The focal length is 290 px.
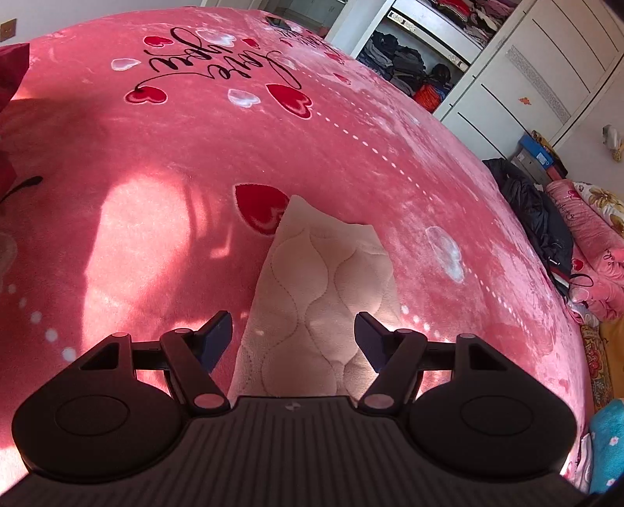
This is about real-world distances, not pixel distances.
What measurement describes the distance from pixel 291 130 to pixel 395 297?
23.2 centimetres

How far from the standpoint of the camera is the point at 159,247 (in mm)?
180

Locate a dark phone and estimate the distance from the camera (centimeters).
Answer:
[279,22], 81.8 centimeters

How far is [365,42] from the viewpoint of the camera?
1589mm

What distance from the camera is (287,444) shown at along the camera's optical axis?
0.155ft

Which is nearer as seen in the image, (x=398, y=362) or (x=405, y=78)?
(x=398, y=362)

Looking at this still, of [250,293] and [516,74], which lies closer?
[250,293]

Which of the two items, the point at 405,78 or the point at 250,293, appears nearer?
the point at 250,293

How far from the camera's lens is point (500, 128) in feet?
5.120

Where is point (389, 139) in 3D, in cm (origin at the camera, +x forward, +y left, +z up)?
(48.9, -17.1, 19.7)

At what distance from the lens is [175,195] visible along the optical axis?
8.20 inches

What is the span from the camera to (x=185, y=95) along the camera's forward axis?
290mm

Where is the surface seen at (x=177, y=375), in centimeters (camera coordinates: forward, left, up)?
(6.8, 3.2, -3.5)

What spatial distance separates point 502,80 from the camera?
134.6cm

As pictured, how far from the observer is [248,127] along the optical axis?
0.303 metres

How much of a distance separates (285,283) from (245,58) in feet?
1.420

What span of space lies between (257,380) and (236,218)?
123 mm

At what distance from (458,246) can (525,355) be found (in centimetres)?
21.8
